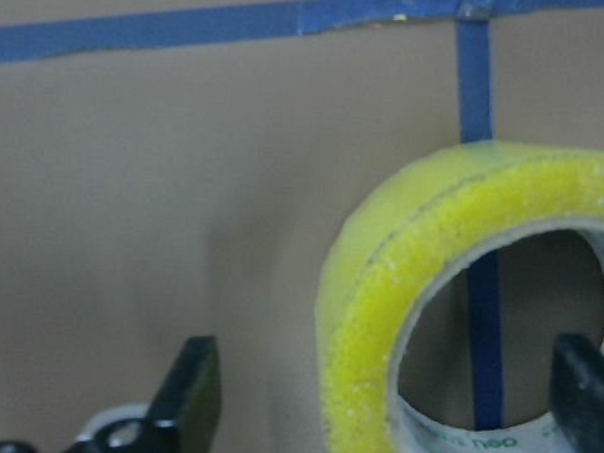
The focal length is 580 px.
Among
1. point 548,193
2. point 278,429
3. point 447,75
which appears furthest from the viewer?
point 278,429

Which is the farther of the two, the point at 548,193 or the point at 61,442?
the point at 61,442

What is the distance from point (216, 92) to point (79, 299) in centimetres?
7.5

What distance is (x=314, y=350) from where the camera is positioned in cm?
18.6

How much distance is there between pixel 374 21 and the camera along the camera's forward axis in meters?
0.165

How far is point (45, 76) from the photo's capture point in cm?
16.9

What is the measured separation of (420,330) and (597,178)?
8.1cm

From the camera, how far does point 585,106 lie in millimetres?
170

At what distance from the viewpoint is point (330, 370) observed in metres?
0.132

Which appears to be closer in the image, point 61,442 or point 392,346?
point 392,346

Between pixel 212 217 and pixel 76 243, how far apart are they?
0.041 meters

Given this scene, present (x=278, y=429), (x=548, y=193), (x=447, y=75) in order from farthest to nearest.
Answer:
(x=278, y=429), (x=447, y=75), (x=548, y=193)

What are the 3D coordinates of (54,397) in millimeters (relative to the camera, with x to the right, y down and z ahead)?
(-77, 54, 189)

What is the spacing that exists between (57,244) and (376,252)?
0.103 metres

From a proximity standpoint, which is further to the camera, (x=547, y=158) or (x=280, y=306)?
(x=280, y=306)

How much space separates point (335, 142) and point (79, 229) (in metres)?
0.081

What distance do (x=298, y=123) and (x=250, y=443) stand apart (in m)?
0.104

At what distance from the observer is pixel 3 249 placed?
180mm

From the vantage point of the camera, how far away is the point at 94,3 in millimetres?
164

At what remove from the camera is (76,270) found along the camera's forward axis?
0.594ft

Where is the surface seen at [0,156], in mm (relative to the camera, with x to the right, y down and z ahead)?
(-87, -20, 174)

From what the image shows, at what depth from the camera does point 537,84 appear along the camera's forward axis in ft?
0.552

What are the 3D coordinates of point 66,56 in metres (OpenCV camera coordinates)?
(-0.066, -0.048, 0.168)
